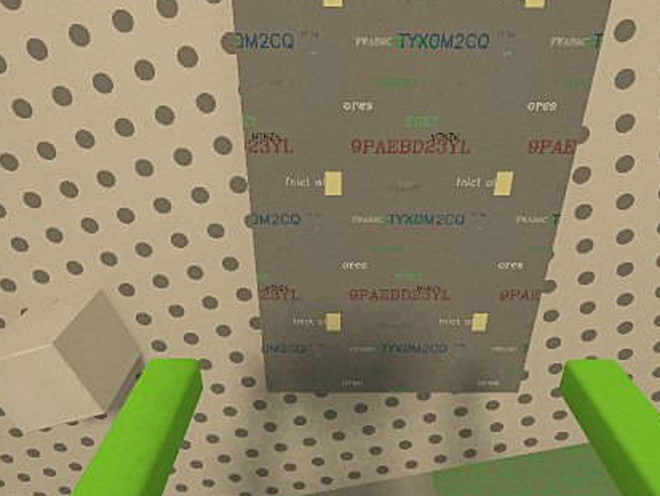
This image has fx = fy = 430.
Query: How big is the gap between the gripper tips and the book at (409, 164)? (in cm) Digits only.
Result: 9
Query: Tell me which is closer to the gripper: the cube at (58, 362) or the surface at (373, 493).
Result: cube at (58, 362)
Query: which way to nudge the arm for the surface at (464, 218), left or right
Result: right
